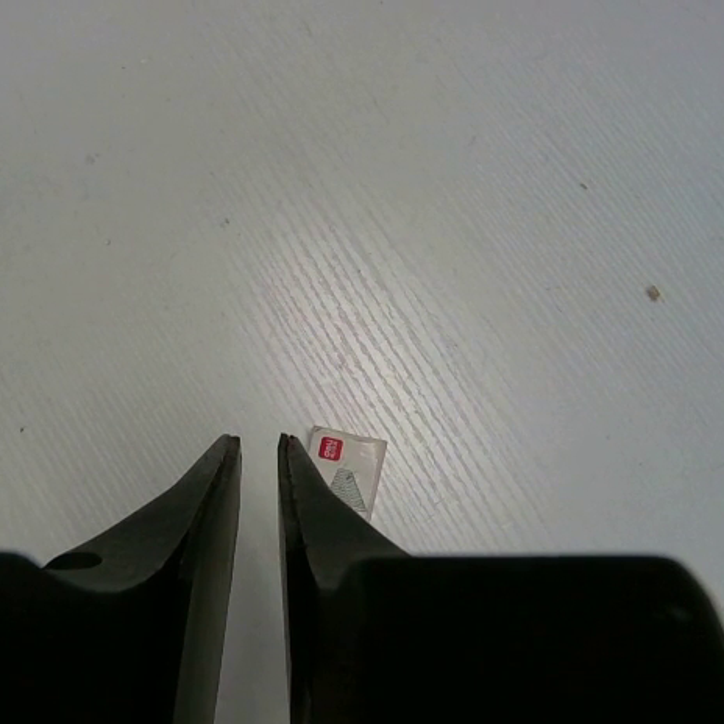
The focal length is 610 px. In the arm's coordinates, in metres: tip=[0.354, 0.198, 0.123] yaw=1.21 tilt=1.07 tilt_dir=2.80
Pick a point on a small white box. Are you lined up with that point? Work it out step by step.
Small white box: pixel (348, 459)
Spot straight below the gripper: (277, 471)
Offset right in the picture ≈ 0.029 m
Offset up in the picture ≈ 0.003 m
Picture right, in the arm's axes = (cos(yaw), sin(yaw)) = (cos(1.21), sin(1.21)) = (0.353, 0.936)
Picture up, in the arm's axes = (-sin(yaw), cos(yaw)) = (-0.936, 0.353)
Move = offset right * picture right + offset up * picture up = 0.029 * (0.353, 0.936) + 0.003 * (-0.936, 0.353) = (0.007, 0.028) m
Target = tip + move = (0.354, 0.198) + (0.007, 0.028) = (0.361, 0.226) m
Distance to move = sqrt(0.007^2 + 0.028^2) = 0.029 m
Lined up (within 0.02 m)? 0.029 >= 0.02, so no
